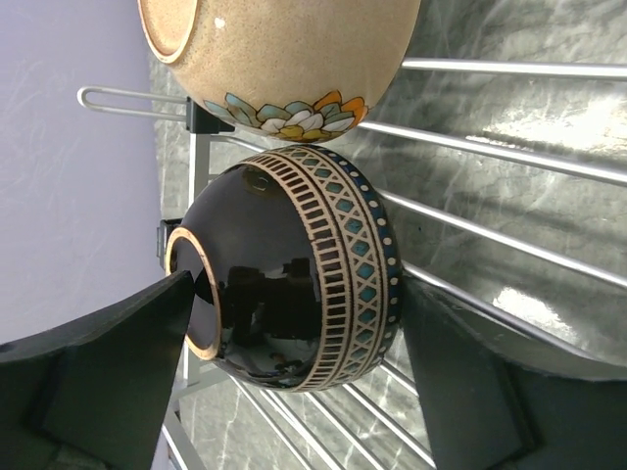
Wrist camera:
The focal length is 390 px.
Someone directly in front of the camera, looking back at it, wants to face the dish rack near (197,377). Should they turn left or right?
right
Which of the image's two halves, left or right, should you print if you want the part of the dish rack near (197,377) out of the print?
right
